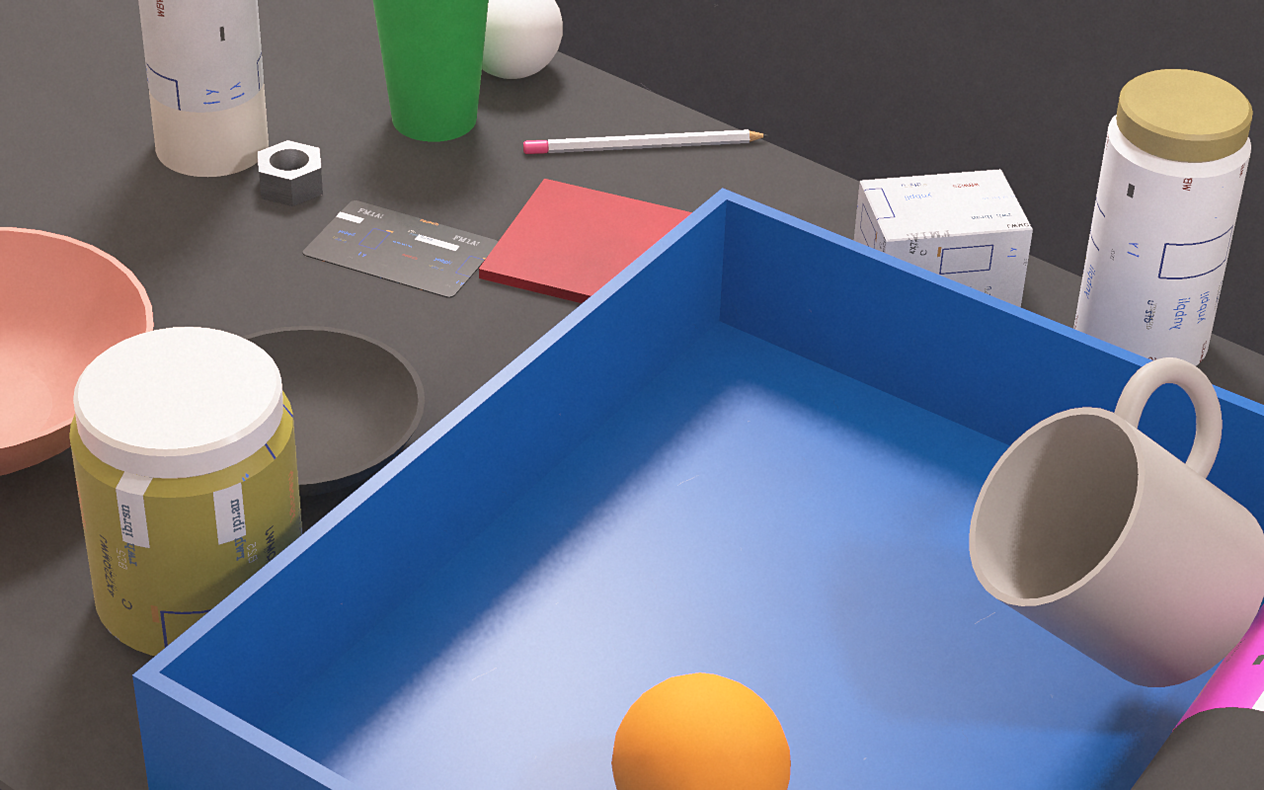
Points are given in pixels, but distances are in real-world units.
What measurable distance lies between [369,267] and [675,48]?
456 millimetres

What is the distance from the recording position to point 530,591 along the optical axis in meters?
1.05

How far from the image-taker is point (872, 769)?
38.55 inches

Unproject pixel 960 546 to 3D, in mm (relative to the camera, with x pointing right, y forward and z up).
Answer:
(144, 1083, -67)

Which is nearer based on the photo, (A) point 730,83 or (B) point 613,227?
(B) point 613,227

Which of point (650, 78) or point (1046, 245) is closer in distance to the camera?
point (1046, 245)

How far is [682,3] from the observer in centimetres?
160.8

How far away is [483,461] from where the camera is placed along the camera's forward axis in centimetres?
105.9

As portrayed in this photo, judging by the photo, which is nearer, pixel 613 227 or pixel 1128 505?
pixel 1128 505

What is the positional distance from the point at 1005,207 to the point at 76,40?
0.55 meters

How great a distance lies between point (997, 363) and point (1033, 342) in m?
0.03

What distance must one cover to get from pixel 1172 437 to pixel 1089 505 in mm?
100

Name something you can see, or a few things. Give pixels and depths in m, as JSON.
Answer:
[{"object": "jar", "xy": [181, 477], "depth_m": 0.956}, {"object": "mug", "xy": [1162, 556], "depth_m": 0.917}]

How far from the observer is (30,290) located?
117.8 cm

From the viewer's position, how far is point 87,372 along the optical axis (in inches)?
38.76

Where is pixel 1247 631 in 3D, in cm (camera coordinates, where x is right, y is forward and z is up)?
(23.8, 95.2, -9.1)

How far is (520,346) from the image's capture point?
119.3cm

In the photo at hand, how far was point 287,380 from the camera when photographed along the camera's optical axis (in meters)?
1.15
